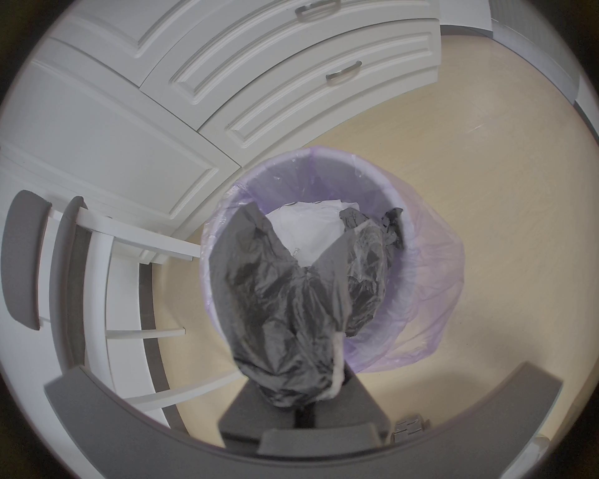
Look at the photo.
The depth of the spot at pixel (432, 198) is 0.292 m.
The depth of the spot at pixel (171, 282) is 0.711 m.
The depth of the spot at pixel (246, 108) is 0.322 m.
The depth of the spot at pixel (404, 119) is 0.354 m.
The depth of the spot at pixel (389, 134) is 0.368 m.
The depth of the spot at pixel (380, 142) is 0.377 m.
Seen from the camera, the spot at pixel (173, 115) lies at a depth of 0.256 m.
